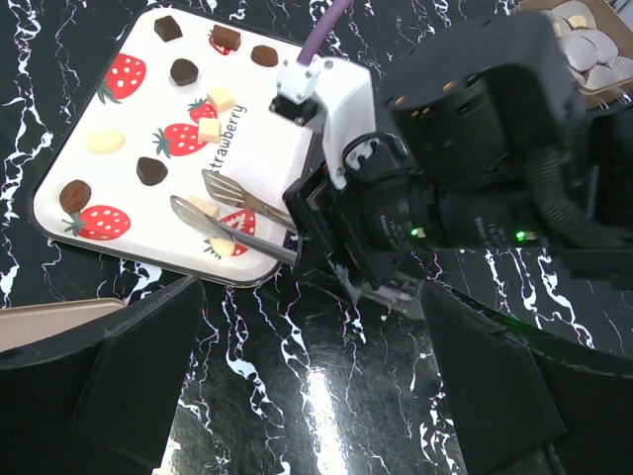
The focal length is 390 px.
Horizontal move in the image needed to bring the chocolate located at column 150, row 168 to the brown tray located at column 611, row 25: right.
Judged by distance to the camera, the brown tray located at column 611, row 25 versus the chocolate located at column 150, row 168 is farther.
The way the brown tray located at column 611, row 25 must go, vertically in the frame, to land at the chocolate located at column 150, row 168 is down.
